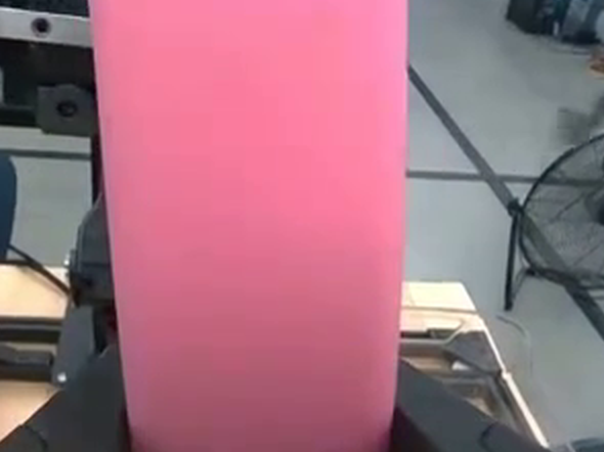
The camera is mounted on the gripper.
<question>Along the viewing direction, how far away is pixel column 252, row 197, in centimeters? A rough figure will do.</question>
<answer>7 cm</answer>
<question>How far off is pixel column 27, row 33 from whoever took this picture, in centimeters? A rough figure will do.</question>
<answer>21 cm</answer>
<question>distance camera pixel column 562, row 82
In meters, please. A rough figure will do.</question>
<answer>4.34 m</answer>
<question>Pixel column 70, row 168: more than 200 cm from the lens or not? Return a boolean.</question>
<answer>true</answer>
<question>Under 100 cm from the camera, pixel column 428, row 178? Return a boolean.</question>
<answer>false</answer>
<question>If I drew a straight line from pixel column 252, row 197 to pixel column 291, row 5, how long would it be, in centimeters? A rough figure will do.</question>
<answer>2 cm</answer>
